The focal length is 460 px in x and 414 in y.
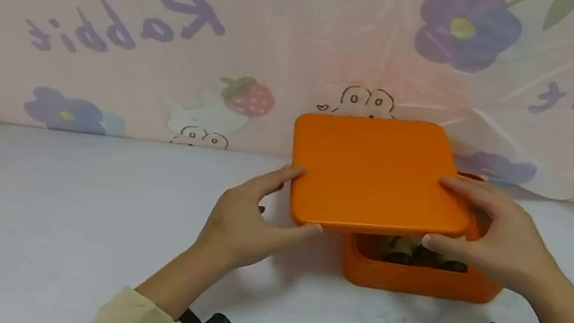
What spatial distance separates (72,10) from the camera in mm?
511

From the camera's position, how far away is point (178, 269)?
402mm

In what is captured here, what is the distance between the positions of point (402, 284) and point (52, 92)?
548mm

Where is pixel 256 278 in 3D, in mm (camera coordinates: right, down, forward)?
(-36, 151, 534)

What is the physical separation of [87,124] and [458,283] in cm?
57.4

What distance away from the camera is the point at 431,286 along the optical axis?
0.540 metres

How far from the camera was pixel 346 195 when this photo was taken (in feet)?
1.810

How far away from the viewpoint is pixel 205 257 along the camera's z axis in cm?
40.9

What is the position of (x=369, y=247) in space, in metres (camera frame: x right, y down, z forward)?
(0.098, 0.113, 0.552)

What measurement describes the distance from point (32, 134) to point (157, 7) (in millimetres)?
348

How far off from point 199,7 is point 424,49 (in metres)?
0.253

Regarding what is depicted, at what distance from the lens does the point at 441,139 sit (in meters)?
0.559

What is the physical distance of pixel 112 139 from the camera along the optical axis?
27.39 inches

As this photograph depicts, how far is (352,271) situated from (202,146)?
0.308m

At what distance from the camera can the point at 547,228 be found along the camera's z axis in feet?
2.188

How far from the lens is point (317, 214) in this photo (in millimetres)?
551

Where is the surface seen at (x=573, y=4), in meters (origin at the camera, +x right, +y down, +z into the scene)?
(0.275, -0.168, 0.451)

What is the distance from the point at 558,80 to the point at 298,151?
0.304 metres
